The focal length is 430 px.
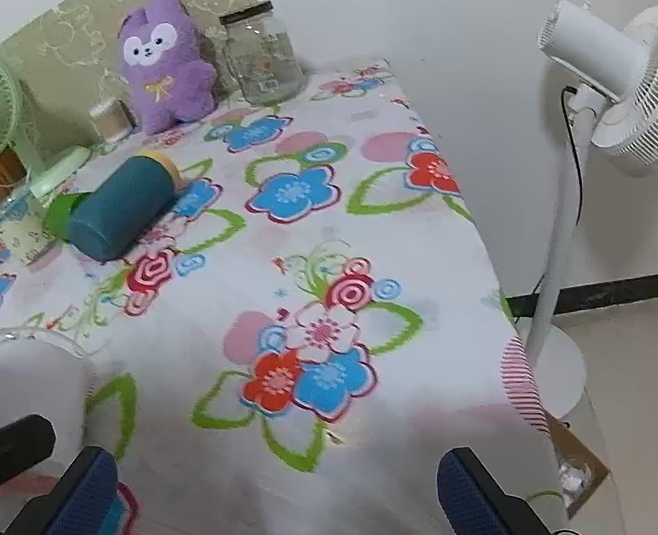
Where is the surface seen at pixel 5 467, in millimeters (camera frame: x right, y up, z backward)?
(-110, -65, -105)

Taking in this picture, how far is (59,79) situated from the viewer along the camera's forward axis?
61.9 cm

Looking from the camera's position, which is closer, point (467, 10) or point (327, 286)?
point (327, 286)

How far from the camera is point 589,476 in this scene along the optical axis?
0.724 meters

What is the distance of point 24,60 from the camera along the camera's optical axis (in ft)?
1.903

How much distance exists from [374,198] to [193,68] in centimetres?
41.4

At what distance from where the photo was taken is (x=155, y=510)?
6.61 inches

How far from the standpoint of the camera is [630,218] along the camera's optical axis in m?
0.849

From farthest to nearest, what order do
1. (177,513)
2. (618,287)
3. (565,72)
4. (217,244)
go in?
(618,287) > (565,72) > (217,244) > (177,513)

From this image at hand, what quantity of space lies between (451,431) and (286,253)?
166 mm

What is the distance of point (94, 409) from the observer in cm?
22.4

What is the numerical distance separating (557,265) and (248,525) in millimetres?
759

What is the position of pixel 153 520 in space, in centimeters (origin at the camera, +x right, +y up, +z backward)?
(-8.1, -11.7, -16.4)

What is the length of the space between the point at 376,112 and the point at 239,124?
0.590ft

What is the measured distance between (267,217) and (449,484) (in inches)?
10.43

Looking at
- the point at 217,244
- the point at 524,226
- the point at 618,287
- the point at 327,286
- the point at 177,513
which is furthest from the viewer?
the point at 618,287

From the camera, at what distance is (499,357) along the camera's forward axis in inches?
7.68

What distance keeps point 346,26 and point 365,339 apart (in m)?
0.581

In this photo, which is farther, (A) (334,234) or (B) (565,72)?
(B) (565,72)

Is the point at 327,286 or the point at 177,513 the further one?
the point at 327,286

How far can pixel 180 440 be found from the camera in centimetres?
19.6

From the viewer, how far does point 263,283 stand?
0.898 feet

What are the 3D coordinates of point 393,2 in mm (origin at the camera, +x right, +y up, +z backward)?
(113, 426, -590)
